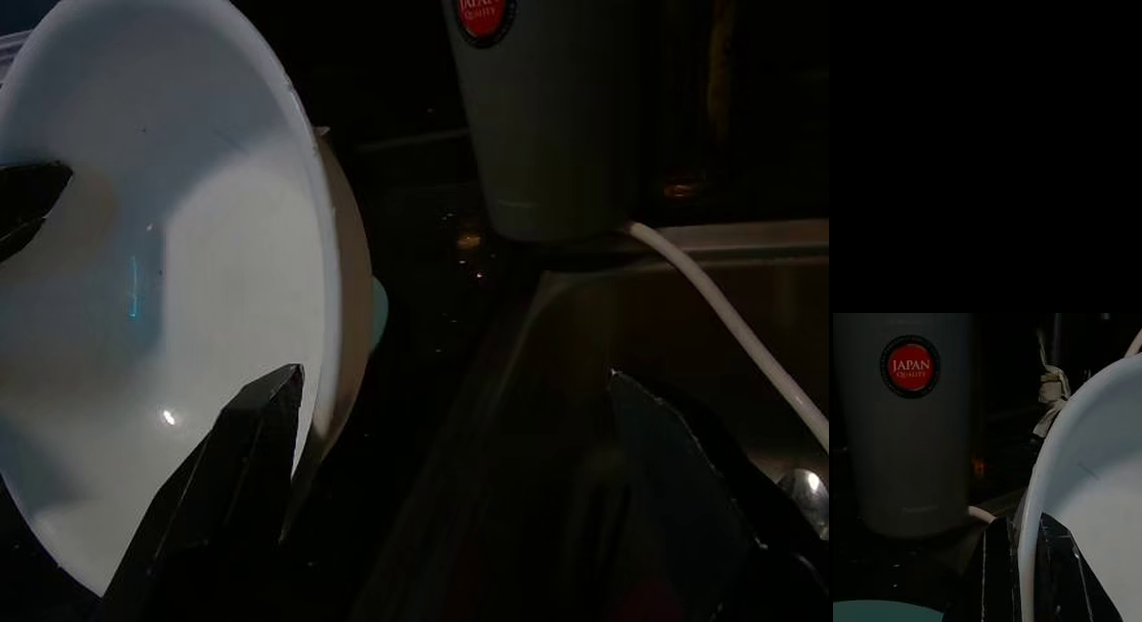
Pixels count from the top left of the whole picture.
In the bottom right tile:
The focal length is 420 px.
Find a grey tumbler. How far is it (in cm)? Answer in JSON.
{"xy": [902, 378], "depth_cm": 33.8}
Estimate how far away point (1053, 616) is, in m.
0.071
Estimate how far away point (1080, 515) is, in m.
0.131
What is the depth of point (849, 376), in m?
0.348
